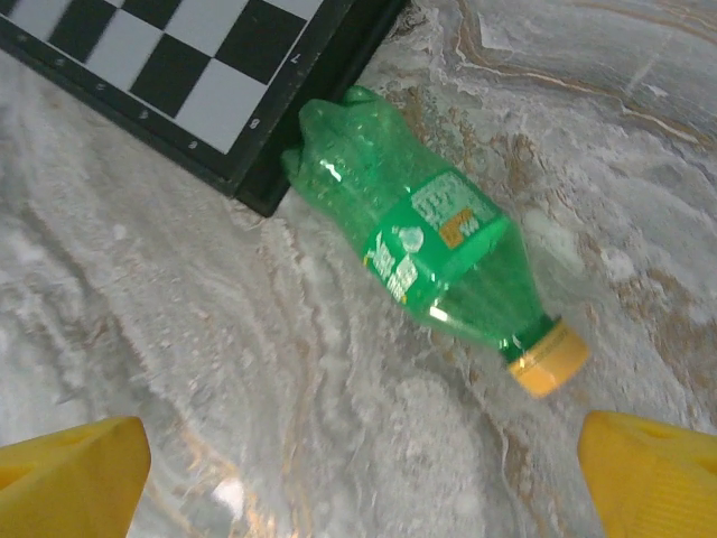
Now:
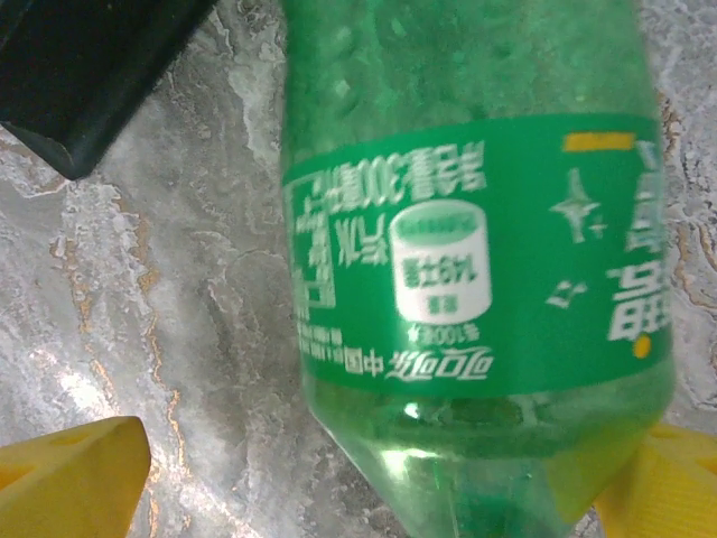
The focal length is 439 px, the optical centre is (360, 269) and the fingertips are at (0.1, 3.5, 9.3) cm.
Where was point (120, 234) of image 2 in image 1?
[286, 239]
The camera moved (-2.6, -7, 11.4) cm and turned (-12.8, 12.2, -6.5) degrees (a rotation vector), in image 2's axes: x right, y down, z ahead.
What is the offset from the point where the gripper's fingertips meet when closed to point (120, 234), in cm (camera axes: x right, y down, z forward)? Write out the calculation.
Match in image 1: (286, 239)
Lens distortion: small
With the camera's turn undone = (286, 239) rotated by (12.8, -12.2, 6.5) degrees = (189, 117)
Parallax in y = 117 - 234 = -117 px
Pixels from centre = 117 - 269 = -152 px
Depth = (focal length × move down - pixels from centre × move ahead) / parallax = (439 × (-7) - (-152) × 11.4) / (-117) = (-3073 - (-1732.8)) / (-117) = -1340.2 / (-117) = 11.5 cm
Right of the camera = (x - centre x) × depth / focal length = (120 - 360) × 11.5 / 439 = -6.3 cm
Down from the camera = (y - centre y) × depth / focal length = (234 - 269) × 11.5 / 439 = -0.9 cm
From the fingertips = (right, down, depth) - fingertips = (-6.3, -0.9, 11.5) - (0.1, 3.5, 9.3) = (-6.4, -4.4, 2.2) cm
Would closing now pinch that exact spot? no
